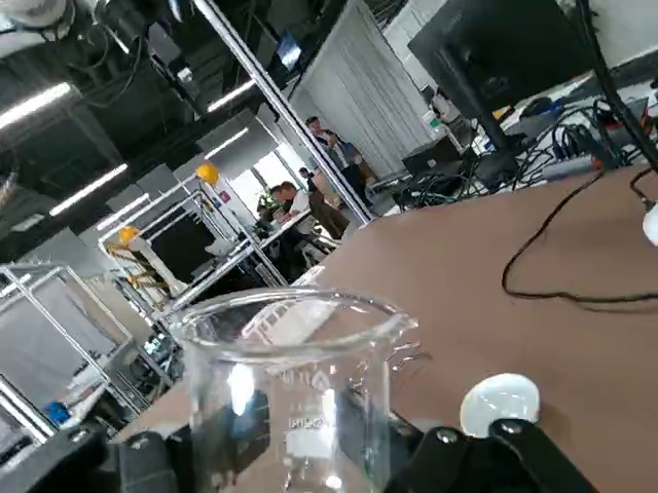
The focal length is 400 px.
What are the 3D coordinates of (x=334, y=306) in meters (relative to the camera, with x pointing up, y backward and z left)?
(-0.021, -0.145, -0.002)

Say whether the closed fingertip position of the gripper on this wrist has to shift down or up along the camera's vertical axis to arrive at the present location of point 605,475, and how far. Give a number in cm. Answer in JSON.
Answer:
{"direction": "down", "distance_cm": 9.2}

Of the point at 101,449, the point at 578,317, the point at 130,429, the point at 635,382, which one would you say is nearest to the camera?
the point at 101,449

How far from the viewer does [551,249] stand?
1.698 ft

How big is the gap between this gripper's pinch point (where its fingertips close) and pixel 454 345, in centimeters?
36.0

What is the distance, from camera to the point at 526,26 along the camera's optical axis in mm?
873

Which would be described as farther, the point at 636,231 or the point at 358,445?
the point at 636,231

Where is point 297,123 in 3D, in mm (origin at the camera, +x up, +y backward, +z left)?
(419, -1339, 110)

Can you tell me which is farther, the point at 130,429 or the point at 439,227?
the point at 130,429

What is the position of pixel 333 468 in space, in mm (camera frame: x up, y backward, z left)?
(-56, -101, -1)

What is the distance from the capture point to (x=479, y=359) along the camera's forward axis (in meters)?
0.424

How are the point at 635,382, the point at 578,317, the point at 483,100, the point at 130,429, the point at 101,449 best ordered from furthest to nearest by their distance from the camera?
1. the point at 130,429
2. the point at 483,100
3. the point at 578,317
4. the point at 635,382
5. the point at 101,449

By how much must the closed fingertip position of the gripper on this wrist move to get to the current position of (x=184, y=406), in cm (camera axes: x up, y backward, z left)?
(-33.3, -81.3, 34.8)

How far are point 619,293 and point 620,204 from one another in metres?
0.181

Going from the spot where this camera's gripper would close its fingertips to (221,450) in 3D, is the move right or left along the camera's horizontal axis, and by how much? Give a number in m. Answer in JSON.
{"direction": "left", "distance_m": 0.019}

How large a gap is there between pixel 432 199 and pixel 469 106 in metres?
0.282

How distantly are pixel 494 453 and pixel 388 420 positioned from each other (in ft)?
0.094

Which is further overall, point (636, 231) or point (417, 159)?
point (417, 159)

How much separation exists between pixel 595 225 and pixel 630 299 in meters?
0.168

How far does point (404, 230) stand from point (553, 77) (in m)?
0.491

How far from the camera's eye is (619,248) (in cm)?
43.3

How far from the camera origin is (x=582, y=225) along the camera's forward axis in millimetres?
519

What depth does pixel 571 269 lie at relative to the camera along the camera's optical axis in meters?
0.454

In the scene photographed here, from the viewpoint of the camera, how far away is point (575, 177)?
2.150 feet

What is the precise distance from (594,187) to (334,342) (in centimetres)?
62.9

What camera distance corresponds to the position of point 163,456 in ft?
0.320

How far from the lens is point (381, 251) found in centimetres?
100.6
